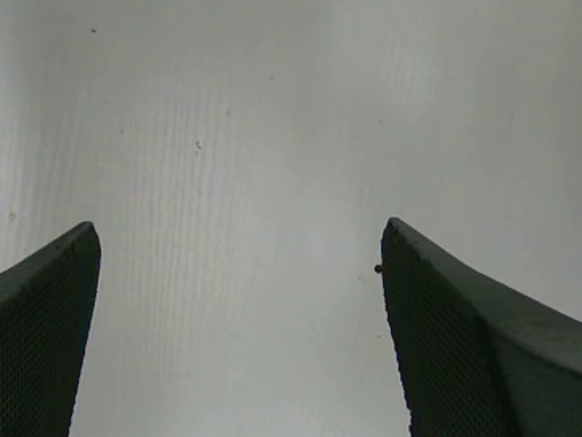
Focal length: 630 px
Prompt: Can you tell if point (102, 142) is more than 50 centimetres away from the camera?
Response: No

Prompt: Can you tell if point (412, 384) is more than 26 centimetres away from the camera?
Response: No

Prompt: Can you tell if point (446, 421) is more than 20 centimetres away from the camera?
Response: No

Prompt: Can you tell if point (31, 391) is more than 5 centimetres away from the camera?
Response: Yes

